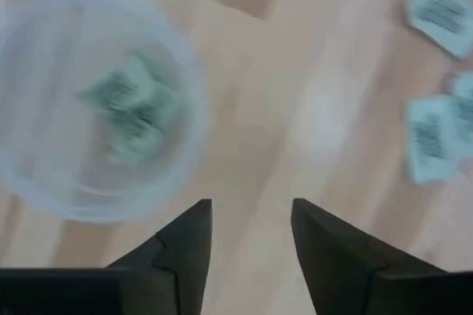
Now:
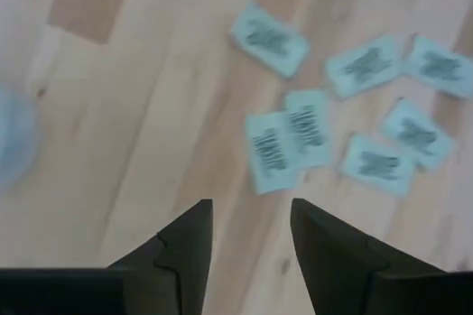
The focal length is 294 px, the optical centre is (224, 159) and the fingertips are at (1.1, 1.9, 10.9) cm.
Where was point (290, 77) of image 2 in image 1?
[461, 57]
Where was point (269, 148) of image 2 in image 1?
[430, 135]
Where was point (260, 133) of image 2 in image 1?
[421, 118]
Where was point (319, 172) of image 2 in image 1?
out of view
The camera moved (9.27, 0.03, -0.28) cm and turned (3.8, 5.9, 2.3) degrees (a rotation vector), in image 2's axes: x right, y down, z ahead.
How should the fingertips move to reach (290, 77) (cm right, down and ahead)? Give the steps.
In image 1: (461, 57)
Lens distortion: small
With the camera's turn undone = (461, 57) rotated by (-3.8, -5.9, -2.3) degrees = (407, 77)
Shift in x = 407 - 290 = 117 px
Pixels from centre = 407 - 224 = 183 px
Depth = (focal length * move right - pixels from centre * move ahead) / shift = (294 * 9.27 - 183 * (-0.28)) / 117 = (2725.38 - (-51.24)) / 117 = 2776.62 / 117 = 23.7 cm
Right of the camera = (x - centre x) * depth / focal length = (290 - 224) * 23.7 / 294 = 5.3 cm
Down from the camera = (y - centre y) * depth / focal length = (77 - 159) * 23.7 / 294 = -6.6 cm
Offset = (right, down, depth) - fingertips = (5.3, -6.6, 23.7) - (1.1, 1.9, 10.9) = (4.2, -8.5, 12.8) cm
Between the fingers? no
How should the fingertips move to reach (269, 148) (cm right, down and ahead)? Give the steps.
In image 1: (430, 135)
Lens distortion: small
With the camera's turn undone = (430, 135) rotated by (-3.8, -5.9, -2.3) degrees = (386, 148)
Shift in x = 386 - 269 = 117 px
Pixels from centre = 386 - 224 = 162 px
Depth = (focal length * move right - pixels from centre * move ahead) / shift = (294 * 9.27 - 162 * (-0.28)) / 117 = (2725.38 - (-45.36)) / 117 = 2770.74 / 117 = 23.7 cm
Right of the camera = (x - centre x) * depth / focal length = (269 - 224) * 23.7 / 294 = 3.6 cm
Down from the camera = (y - centre y) * depth / focal length = (148 - 159) * 23.7 / 294 = -0.9 cm
Offset = (right, down, depth) - fingertips = (3.6, -0.9, 23.7) - (1.1, 1.9, 10.9) = (2.5, -2.8, 12.8) cm
Between the fingers? no
